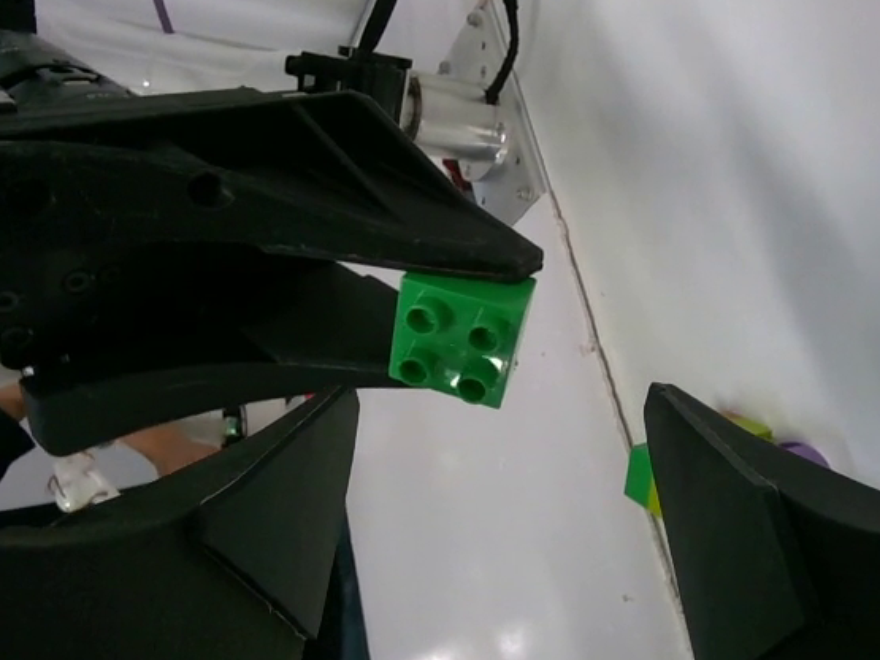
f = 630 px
Is the dark green lego at pixel 457,327 to the gripper's left or to its right?
A. right
B. left
B. left
